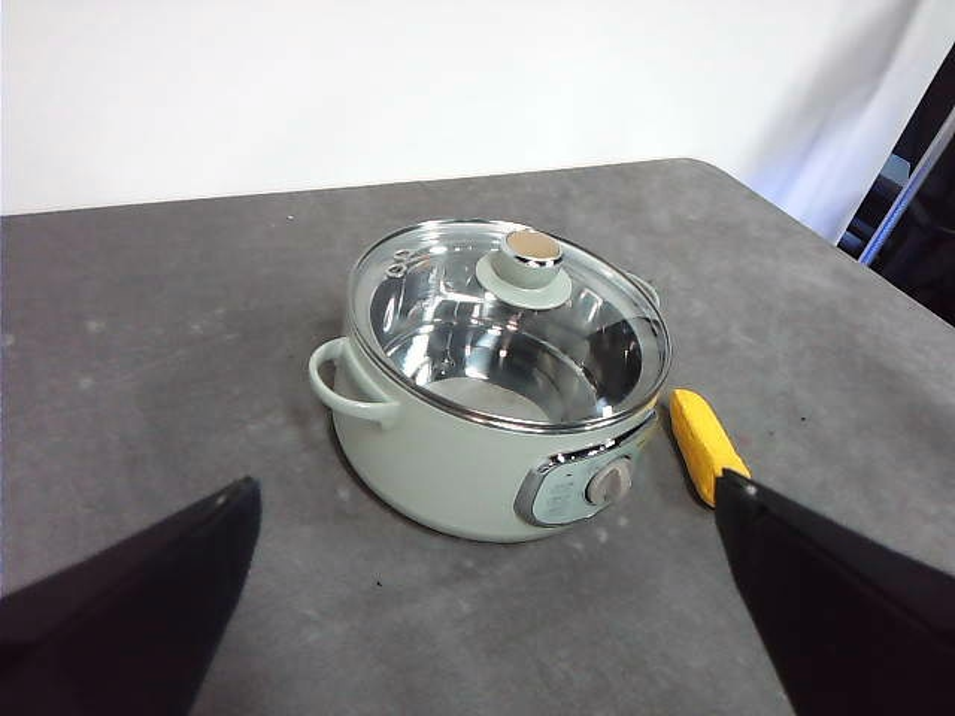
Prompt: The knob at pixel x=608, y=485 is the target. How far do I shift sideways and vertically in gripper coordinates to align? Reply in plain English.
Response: To center the knob at pixel x=608, y=485 on the tool axis, the gripper moves 7.9 centimetres right and 16.5 centimetres down.

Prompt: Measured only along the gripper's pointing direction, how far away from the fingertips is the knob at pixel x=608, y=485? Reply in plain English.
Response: Only counting the approach direction, the knob at pixel x=608, y=485 is forward of the fingertip plane by 27.8 centimetres.

